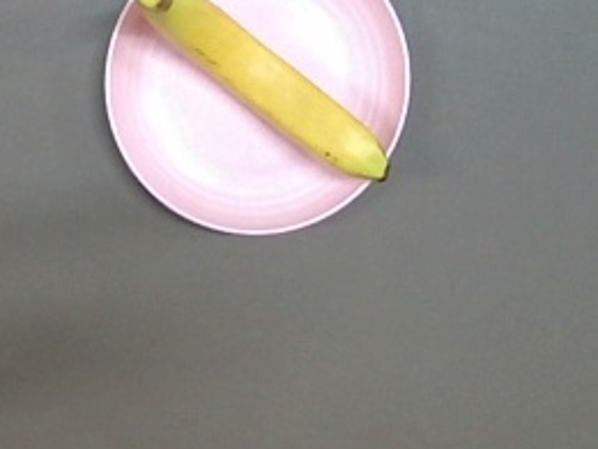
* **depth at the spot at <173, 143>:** 23.3 inches.
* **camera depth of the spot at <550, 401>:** 26.5 inches.
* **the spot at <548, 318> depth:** 26.1 inches.
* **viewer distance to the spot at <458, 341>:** 25.8 inches.
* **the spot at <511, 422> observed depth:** 26.4 inches.
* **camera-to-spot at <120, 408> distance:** 24.6 inches.
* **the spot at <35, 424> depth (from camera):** 24.3 inches.
